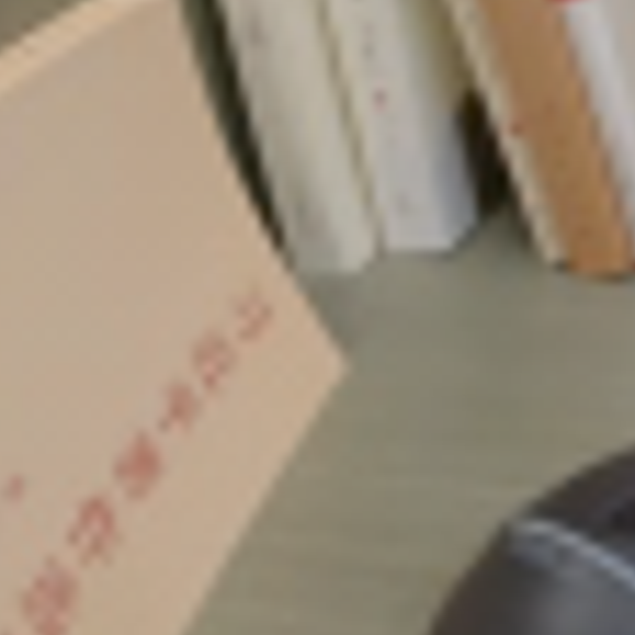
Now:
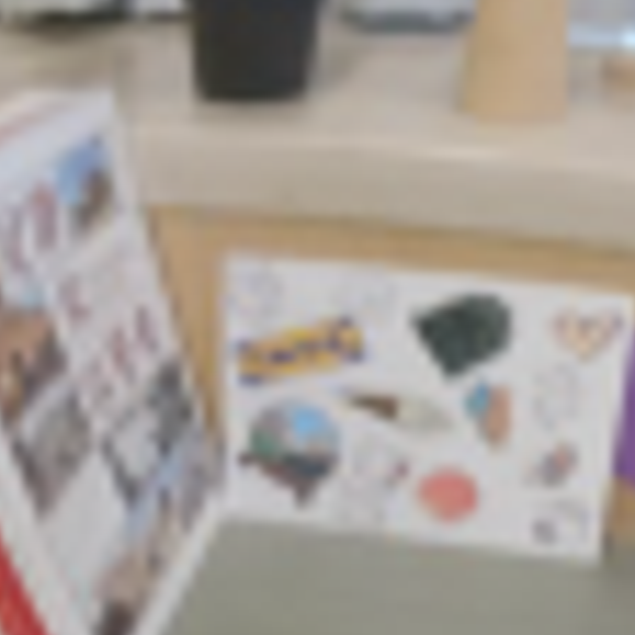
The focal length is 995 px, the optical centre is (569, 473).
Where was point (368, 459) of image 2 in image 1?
out of view
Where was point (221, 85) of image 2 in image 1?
out of view
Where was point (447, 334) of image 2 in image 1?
out of view
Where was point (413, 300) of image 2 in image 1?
out of view
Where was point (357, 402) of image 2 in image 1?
out of view
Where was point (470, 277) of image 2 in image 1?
out of view
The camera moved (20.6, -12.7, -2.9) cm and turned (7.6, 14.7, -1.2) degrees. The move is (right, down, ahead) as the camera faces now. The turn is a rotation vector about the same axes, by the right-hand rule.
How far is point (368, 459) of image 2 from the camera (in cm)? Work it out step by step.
Same point in image 1: out of view, so can't triangulate
Depth by eye ~ 51.3 cm
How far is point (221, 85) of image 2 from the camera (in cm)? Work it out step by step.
Same point in image 1: out of view, so can't triangulate
Depth by eye ~ 47.2 cm
